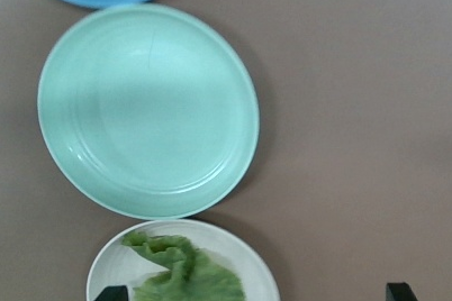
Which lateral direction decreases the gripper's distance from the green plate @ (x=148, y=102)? Left
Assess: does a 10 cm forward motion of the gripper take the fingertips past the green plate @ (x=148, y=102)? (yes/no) No
